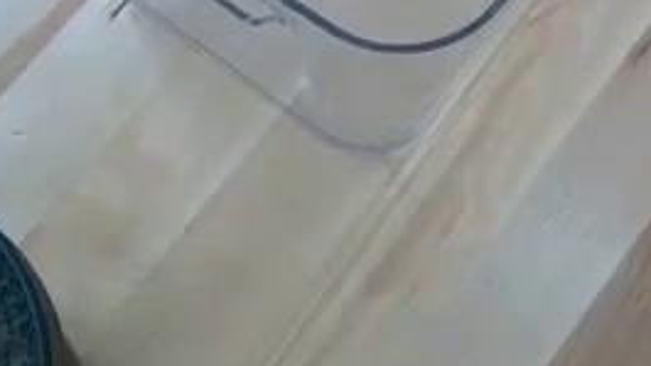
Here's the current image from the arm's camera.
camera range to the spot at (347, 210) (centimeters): 29.7
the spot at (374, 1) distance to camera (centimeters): 32.2
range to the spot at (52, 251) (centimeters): 29.2
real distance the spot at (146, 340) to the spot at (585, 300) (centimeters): 16.1
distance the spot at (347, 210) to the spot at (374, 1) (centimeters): 8.5
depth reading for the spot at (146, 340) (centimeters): 28.2
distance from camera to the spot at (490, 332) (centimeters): 28.3
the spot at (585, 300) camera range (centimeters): 28.7
